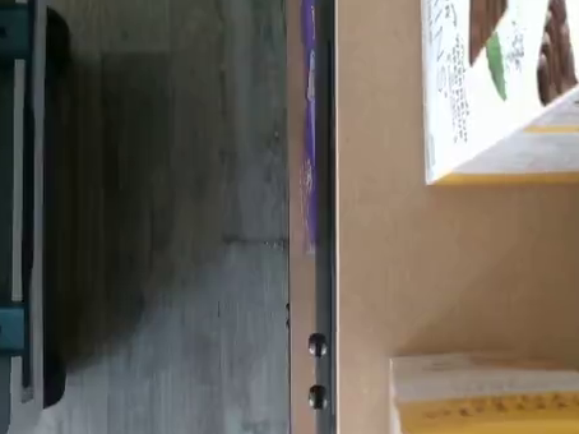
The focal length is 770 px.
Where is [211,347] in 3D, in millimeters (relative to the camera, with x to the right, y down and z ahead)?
(-100, 167, 982)

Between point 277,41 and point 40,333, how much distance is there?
50.3 centimetres

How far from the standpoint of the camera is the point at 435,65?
23.1cm

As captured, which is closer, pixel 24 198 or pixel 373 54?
pixel 373 54

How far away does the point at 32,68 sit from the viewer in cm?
68.6

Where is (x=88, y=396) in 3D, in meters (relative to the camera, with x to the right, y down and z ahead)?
(-0.250, 0.224, 0.972)

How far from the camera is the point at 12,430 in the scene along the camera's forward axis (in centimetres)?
64.4

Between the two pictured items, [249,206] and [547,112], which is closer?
[547,112]

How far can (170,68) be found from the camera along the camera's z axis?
1.02m

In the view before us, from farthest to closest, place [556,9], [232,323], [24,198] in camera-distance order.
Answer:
[232,323], [24,198], [556,9]

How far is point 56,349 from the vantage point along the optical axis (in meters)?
0.88

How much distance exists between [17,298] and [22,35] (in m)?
0.21

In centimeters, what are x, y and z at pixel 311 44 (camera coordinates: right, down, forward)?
(2.1, -16.3, 73.4)

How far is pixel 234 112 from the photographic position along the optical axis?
1.01m

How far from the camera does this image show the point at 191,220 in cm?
99.9

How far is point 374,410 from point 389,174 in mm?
78

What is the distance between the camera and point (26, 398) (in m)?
0.67

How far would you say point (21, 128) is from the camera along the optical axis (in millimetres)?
668

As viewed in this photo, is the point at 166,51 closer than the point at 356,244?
No

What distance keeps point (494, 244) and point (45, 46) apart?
0.58 metres

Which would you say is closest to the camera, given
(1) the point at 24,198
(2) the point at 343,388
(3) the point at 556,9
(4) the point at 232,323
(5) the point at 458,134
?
(3) the point at 556,9

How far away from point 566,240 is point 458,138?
0.246 feet

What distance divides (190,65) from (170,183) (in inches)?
6.14
